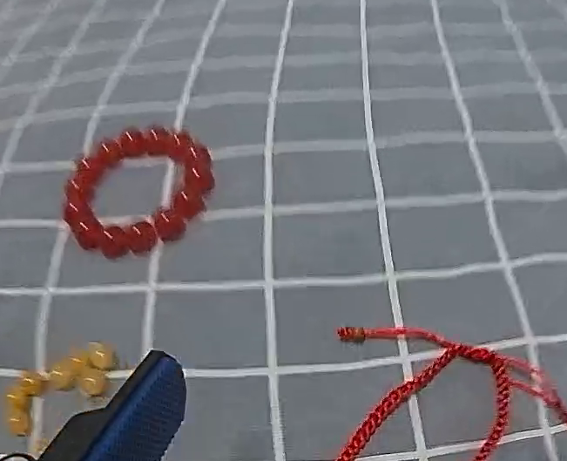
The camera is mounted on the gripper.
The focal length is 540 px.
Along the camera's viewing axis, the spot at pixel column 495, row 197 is 9.2 inches out.
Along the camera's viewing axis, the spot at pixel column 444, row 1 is 13.6 inches out.
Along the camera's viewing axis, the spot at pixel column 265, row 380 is 7.7 inches out.
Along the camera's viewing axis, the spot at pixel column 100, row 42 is 13.2 inches out.
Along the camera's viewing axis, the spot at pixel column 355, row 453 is 6.9 inches out.
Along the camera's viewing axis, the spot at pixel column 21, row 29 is 14.3 inches out.
